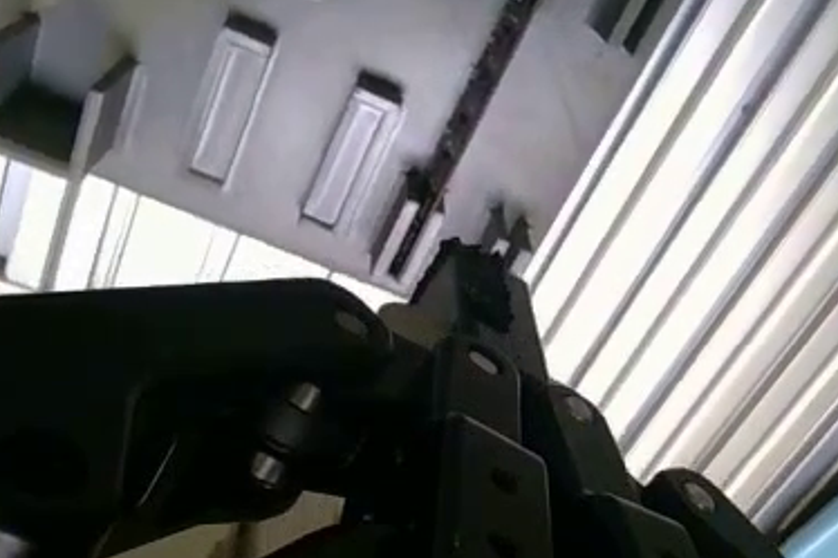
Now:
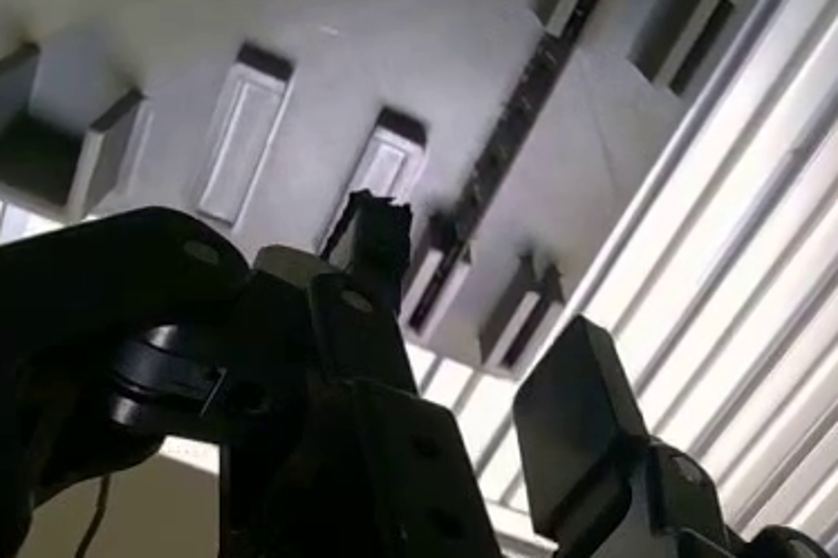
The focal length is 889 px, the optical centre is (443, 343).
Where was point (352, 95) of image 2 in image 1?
[333, 59]
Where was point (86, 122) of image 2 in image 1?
[85, 84]
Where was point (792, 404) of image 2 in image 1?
[747, 347]
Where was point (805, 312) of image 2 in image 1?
[757, 259]
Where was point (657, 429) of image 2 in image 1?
[623, 372]
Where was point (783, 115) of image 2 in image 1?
[731, 73]
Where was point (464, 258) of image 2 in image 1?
[438, 209]
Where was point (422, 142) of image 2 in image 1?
[398, 102]
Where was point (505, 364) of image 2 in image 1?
hidden
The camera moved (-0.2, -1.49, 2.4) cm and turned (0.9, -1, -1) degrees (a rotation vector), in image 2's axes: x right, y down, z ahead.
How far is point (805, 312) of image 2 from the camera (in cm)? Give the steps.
In image 1: (757, 259)
Lens distortion: small
Corrected for the turn = (757, 259) rotated by (-0.9, 1, 1) degrees = (775, 278)
Parallax in y = 278 - 312 = -34 px
Pixels from centre = 278 - 343 = -65 px
Depth = (focal length · move down - pixels from centre · move ahead) / parallax = (889 · (-1.49) - (-65) · 2.4) / (-34) = (-1324.61 - (-156)) / (-34) = -1168.61 / (-34) = 34.4 cm
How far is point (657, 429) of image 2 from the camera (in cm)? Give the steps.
In image 1: (623, 372)
Lens distortion: small
Corrected for the turn = (623, 372) rotated by (-0.9, 1, 1) degrees = (639, 389)
Parallax in y = 389 - 429 = -40 px
Pixels from centre = 389 - 343 = 46 px
Depth = (focal length · move down - pixels from centre · move ahead) / parallax = (889 · (-1.49) - 46 · 2.4) / (-40) = (-1324.61 - 110.4) / (-40) = -1435.01 / (-40) = 35.9 cm
